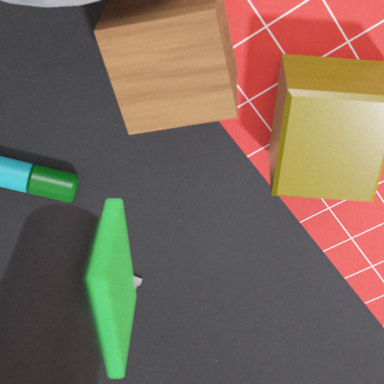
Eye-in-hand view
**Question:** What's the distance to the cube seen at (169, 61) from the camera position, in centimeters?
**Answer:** Its depth is about 14.3 centimeters.

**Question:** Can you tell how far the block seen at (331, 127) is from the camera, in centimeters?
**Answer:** Roughly 15.6 centimeters from the viewpoint.

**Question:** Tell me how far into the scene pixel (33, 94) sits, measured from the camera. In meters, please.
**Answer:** Pixel (33, 94) sits about 0.183 meters away.

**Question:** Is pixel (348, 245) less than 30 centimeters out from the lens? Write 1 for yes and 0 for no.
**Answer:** 1

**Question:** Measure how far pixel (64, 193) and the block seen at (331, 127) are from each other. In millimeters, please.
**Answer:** I'd say 87 millimeters.

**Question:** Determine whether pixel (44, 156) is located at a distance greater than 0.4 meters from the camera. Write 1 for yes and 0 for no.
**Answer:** 0

